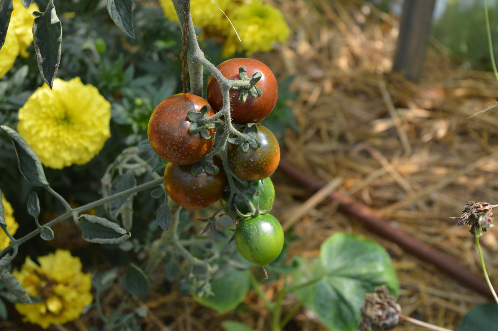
Operator: checking depth order, the surface at [65, 94] or the green unripe tomato at [255, 199] nearer the camera?
Robot: The green unripe tomato at [255, 199].
Operator: Give the 3D distance separating the dark red tomato at [252, 102] and the green unripe tomato at [255, 199].
Robot: 60 millimeters.
Operator: If I'm looking through this camera, how far away is the cluster of tomatoes?
Robot: 281 millimeters.
Operator: Please tell me the depth of the surface at [240, 104] as seen from the camera.
Robot: 281 millimeters.
Operator: Estimate how far from the lens the surface at [79, 103] is.
Robot: 424 millimeters.
Operator: Measure the straight-line distance from the surface at [65, 94] to the cluster of tomatoes at [241, 163].
Robot: 202 millimeters.
Operator: How far away does the dark red tomato at [252, 102] sit from the point where this was shot?
Robot: 281 millimeters.
